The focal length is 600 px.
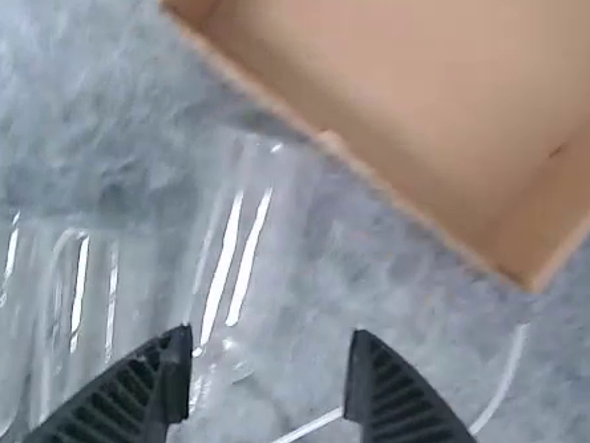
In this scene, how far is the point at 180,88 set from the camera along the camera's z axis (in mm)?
248

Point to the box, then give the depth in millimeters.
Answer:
(443, 79), 256 millimeters

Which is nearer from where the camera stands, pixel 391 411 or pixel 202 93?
pixel 391 411

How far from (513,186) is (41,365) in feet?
0.696

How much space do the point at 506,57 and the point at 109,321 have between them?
198 millimetres

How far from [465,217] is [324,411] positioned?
0.102 meters

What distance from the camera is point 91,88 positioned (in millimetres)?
245

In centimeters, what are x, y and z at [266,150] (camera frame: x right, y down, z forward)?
(-1.2, -2.9, 25.1)

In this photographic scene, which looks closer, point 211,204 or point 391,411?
point 391,411

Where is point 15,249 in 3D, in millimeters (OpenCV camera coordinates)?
(-117, 12, 244)

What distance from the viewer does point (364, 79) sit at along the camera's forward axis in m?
0.253

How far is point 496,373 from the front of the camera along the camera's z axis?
0.854 ft

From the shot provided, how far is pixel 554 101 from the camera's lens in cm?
25.9

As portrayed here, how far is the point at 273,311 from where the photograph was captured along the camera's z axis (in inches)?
9.94

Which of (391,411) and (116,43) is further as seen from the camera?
(116,43)

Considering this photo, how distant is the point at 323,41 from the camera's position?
25.2 centimetres

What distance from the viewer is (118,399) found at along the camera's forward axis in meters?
0.095

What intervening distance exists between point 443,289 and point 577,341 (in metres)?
0.062
